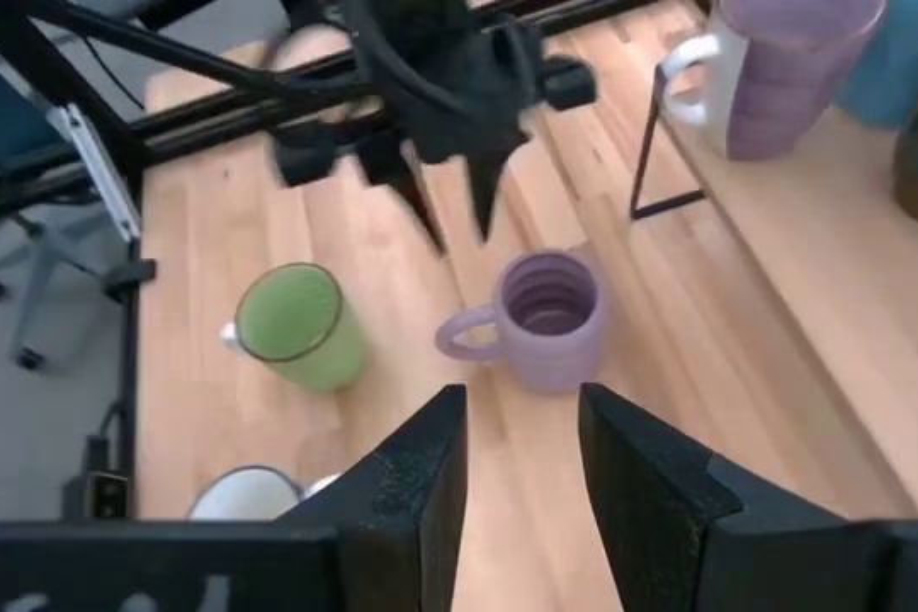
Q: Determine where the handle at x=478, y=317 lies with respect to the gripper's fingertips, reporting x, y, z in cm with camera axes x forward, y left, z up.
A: (31.5, 0.9, 1.3)
